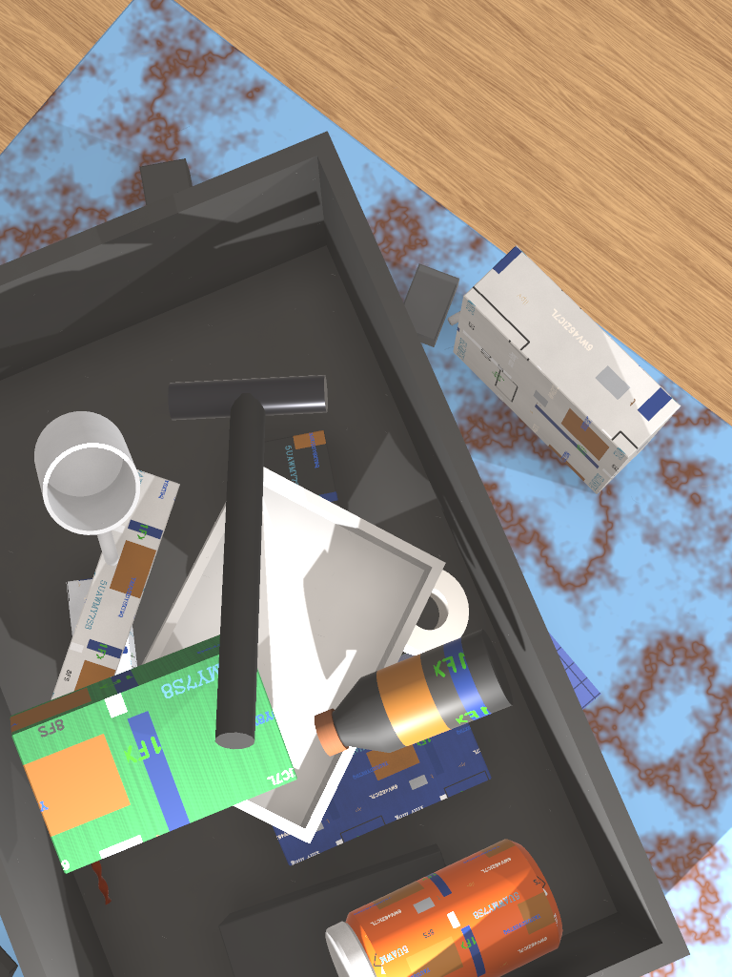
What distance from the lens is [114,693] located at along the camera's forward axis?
1132 mm

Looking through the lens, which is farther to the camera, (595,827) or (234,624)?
(595,827)

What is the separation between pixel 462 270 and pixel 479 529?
1.046ft

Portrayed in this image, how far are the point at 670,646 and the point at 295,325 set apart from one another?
1.285 feet

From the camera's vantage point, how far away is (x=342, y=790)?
50.85 inches

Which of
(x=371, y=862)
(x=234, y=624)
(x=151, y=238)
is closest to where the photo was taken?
(x=234, y=624)

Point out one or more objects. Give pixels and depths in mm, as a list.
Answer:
- mug [87,476]: 1254 mm
- box [142,756]: 1132 mm

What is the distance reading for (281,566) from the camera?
4.119 feet

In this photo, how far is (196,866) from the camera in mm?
1347

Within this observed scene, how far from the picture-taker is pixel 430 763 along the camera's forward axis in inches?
50.99

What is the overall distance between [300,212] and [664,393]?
306 millimetres

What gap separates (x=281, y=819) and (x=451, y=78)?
1275 millimetres

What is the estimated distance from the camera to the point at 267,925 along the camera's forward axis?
4.081 feet

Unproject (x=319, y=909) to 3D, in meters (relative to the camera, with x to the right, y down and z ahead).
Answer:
(-0.033, 0.300, 1.245)

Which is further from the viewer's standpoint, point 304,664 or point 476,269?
point 476,269

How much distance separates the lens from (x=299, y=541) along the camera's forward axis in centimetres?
126.0

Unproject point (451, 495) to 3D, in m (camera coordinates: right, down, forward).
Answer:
(0.062, 0.005, 1.268)

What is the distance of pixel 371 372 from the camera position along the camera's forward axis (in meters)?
1.404
